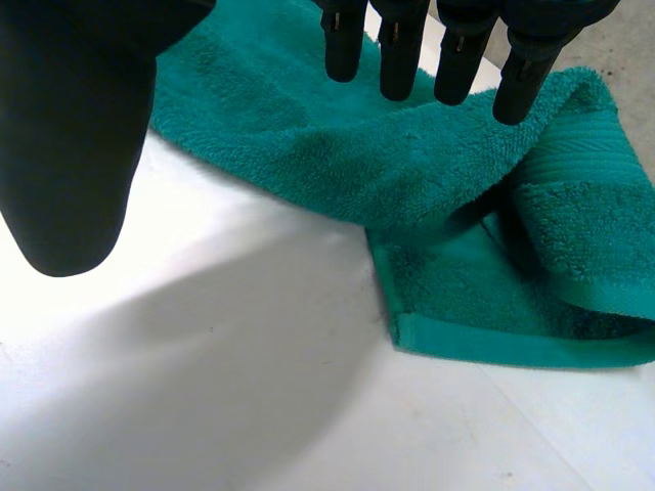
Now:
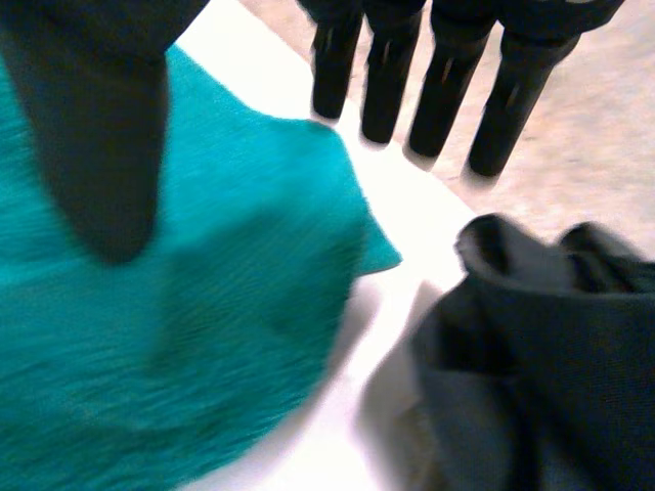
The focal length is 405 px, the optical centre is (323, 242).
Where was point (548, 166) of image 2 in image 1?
out of view
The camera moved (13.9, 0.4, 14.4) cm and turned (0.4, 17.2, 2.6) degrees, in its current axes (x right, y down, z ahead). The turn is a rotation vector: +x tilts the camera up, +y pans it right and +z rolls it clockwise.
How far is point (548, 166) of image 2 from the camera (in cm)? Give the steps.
Match in image 1: out of view, so can't triangulate
Depth by eye ≈ 46.5 cm
